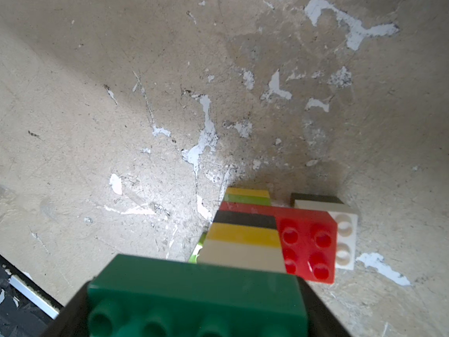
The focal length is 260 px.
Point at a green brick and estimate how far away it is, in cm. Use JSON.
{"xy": [190, 321], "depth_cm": 7.4}
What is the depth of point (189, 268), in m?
0.087
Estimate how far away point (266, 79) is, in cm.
19.6
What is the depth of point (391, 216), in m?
0.183
